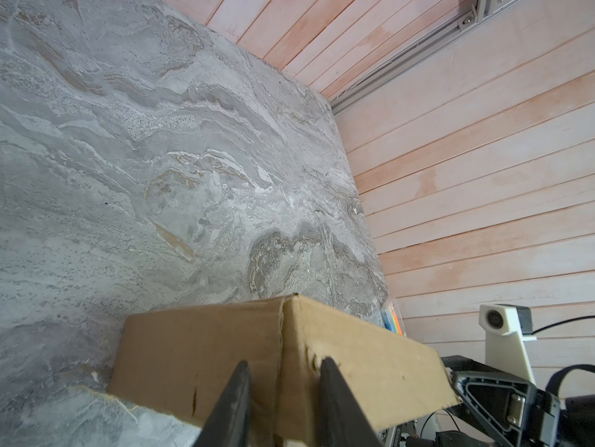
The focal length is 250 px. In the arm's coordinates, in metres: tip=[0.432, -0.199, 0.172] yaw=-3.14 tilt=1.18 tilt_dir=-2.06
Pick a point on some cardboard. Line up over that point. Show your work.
Cardboard: pixel (164, 380)
Going straight down, the gripper lands at: (282, 375)
Offset right in the picture ~ -0.005 m
Offset up in the picture ~ -0.002 m
Picture right, in the arm's axes = (cos(yaw), sin(yaw)) = (cos(-3.14), sin(-3.14)) = (-1.000, -0.002)
Picture up, in the arm's axes = (-sin(yaw), cos(yaw)) = (0.002, -1.000)
Move = offset right * picture right + offset up * picture up = -0.005 * (-1.000, -0.002) + (-0.002) * (0.002, -1.000) = (0.005, 0.002) m
New position = tip + move = (0.432, -0.199) + (0.005, 0.002) = (0.437, -0.197) m
Length of the move = sqrt(0.005**2 + 0.002**2) = 0.005 m
Lined up before the move (within 0.02 m)? 0.005 < 0.02, so yes
